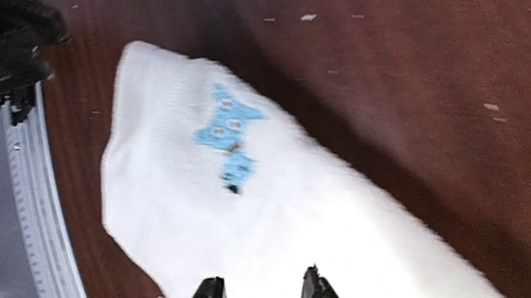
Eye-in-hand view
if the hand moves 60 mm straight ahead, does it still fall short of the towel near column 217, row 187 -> Yes.
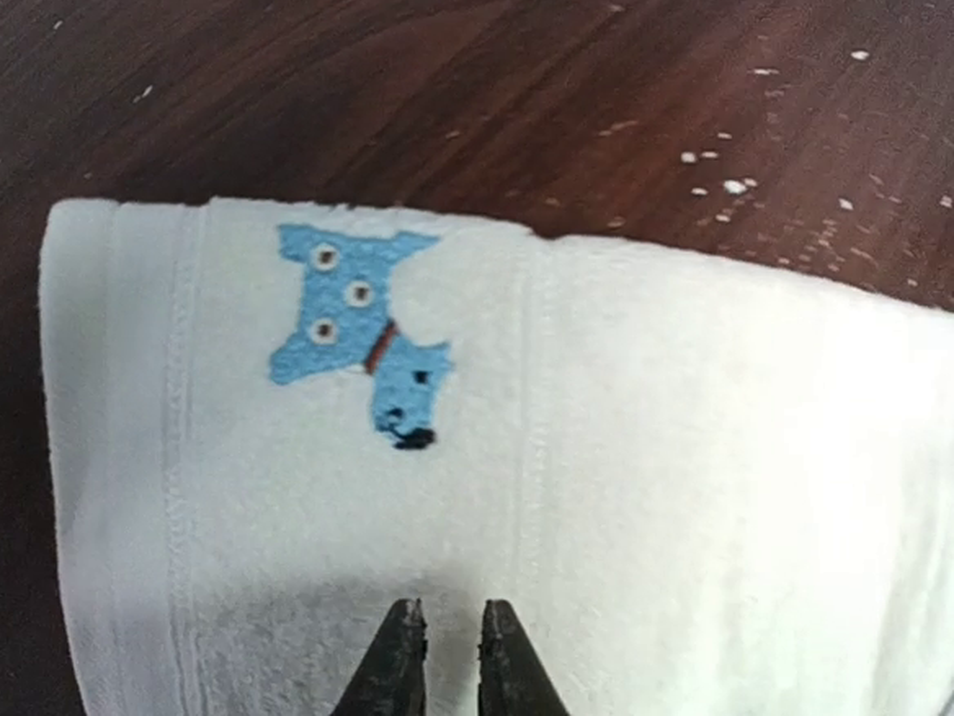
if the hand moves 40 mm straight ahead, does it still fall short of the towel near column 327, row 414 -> No.
